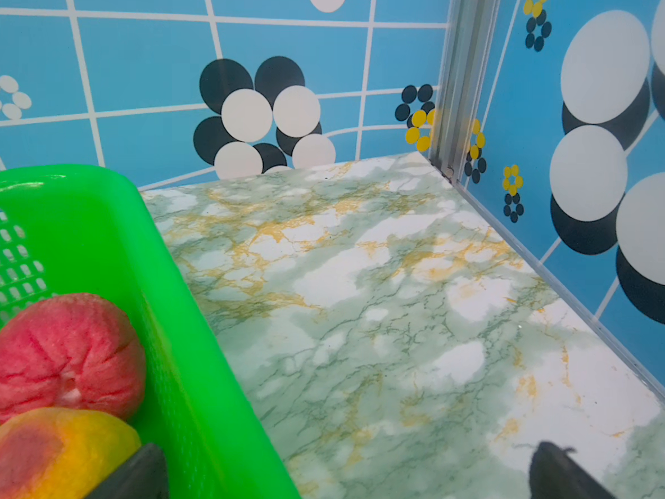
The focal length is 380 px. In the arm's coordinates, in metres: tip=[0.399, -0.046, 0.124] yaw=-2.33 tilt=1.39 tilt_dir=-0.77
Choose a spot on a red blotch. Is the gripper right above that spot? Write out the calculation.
Red blotch: pixel (27, 480)
Going straight down, the gripper lands: below the picture
Gap right in the picture: about -0.109 m
Gap up in the picture: about 0.014 m
Picture right, in the arm's axes = (cos(yaw), sin(yaw)) = (cos(-2.33), sin(-2.33)) = (-0.688, -0.725)
Picture up, in the arm's axes = (-sin(yaw), cos(yaw)) = (0.725, -0.688)
Move = gap right * picture right + gap up * picture up = -0.109 * (-0.688, -0.725) + 0.014 * (0.725, -0.688) = (0.085, 0.069) m
Target = tip + move = (0.399, -0.046) + (0.085, 0.069) = (0.484, 0.023) m
Distance to move = sqrt(0.085^2 + 0.069^2) = 0.109 m
Lined up (within 0.02 m)? 0.109 >= 0.02, so no
